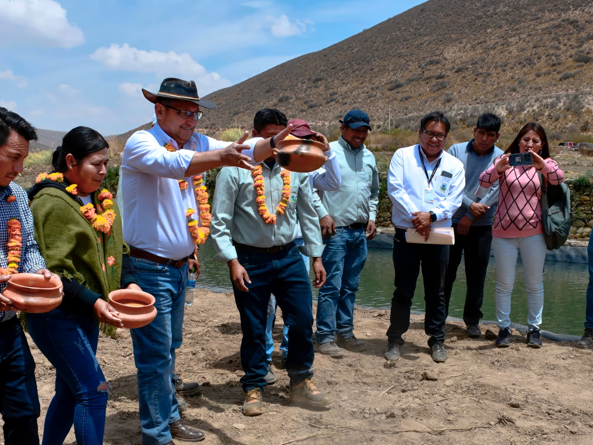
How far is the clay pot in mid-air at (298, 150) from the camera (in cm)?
288.5
